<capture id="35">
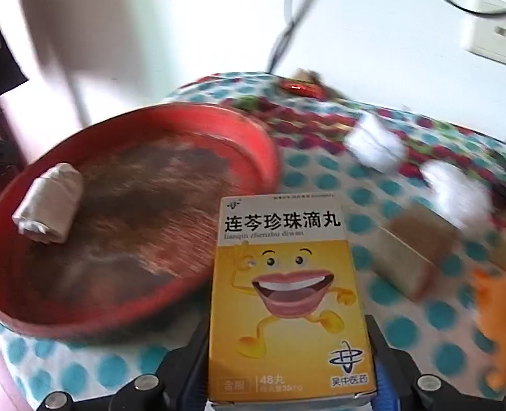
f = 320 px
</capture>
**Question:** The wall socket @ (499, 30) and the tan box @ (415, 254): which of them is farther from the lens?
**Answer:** the wall socket

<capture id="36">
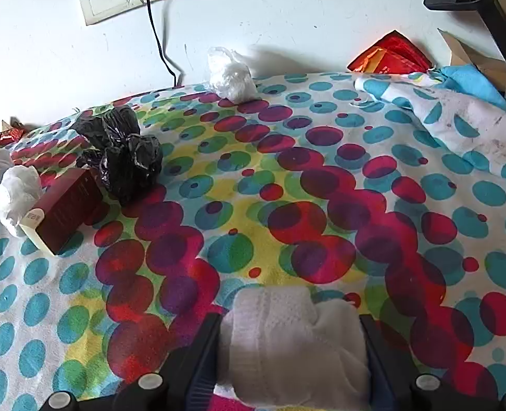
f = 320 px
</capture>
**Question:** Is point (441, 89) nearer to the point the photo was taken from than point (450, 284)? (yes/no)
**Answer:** no

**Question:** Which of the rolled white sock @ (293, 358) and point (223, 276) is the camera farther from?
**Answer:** point (223, 276)

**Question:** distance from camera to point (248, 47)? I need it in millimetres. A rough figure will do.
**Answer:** 335 mm

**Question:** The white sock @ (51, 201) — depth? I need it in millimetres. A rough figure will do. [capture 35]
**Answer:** 264 mm

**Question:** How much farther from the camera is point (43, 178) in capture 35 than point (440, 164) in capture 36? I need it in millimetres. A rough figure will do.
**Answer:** 84 mm

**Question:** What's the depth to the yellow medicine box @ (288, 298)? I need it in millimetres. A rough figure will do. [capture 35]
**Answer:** 101 mm

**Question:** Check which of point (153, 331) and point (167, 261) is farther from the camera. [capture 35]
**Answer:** point (167, 261)

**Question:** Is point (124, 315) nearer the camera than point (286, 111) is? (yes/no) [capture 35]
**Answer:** yes

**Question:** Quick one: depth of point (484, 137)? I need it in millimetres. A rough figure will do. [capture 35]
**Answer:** 356 mm

